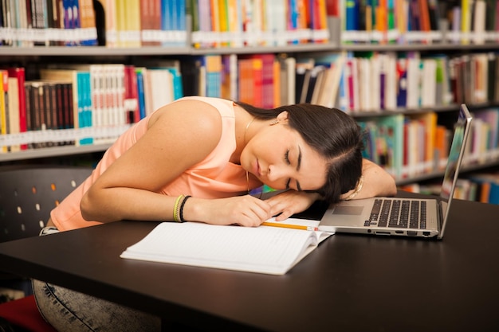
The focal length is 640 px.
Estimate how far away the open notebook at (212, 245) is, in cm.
116.4
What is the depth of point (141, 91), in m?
2.613
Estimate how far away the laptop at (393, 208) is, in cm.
140.1
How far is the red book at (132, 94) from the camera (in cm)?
257.4
